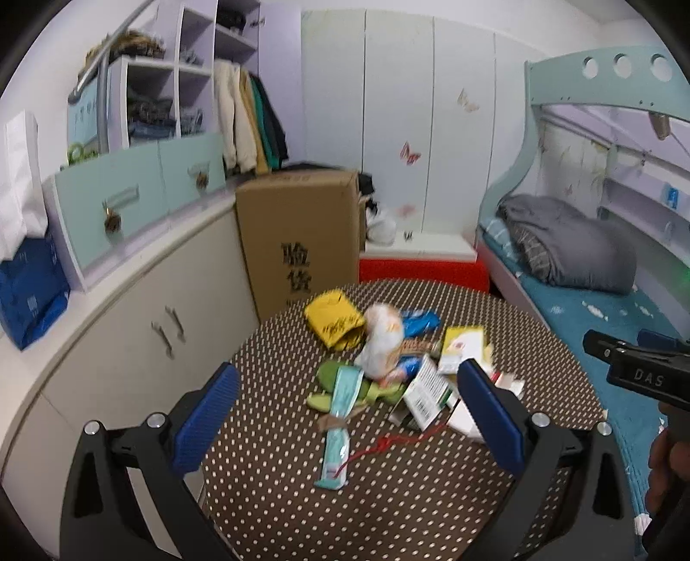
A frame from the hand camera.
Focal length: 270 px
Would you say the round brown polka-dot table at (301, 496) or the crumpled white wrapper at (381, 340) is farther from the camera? crumpled white wrapper
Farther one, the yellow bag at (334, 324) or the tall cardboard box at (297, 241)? tall cardboard box
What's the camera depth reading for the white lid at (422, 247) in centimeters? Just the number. 142.8
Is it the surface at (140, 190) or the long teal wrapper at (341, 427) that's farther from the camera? surface at (140, 190)
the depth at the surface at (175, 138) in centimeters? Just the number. 63.3
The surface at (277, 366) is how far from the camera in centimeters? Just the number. 35.2
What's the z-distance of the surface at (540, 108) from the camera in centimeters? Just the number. 102.5
